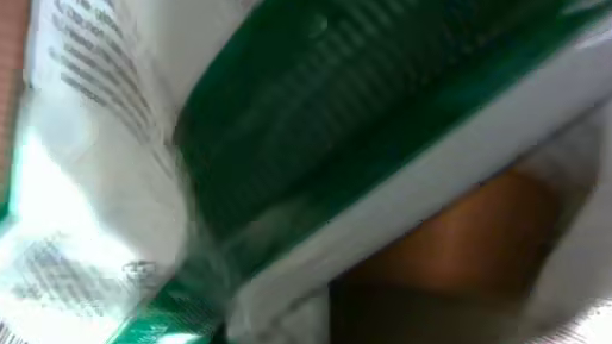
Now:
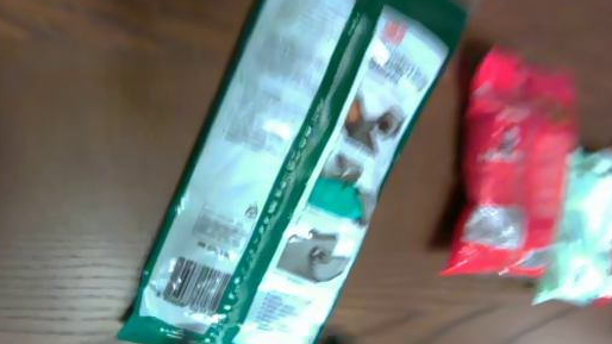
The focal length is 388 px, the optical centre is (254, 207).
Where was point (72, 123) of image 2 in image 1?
out of view
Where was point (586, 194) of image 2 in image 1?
out of view
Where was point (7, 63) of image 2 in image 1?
out of view
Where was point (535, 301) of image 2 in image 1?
out of view
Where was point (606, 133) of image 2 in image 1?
out of view
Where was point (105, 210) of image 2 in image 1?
out of view
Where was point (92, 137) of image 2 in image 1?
out of view
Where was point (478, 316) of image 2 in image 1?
out of view
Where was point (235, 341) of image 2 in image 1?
out of view
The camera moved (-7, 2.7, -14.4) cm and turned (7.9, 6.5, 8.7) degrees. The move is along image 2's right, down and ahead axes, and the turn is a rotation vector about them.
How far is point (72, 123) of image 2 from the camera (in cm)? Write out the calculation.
Match in image 1: out of view, so can't triangulate
Depth by eye: about 22.8 cm
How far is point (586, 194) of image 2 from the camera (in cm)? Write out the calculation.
Match in image 1: out of view, so can't triangulate
Depth by eye: about 31.4 cm
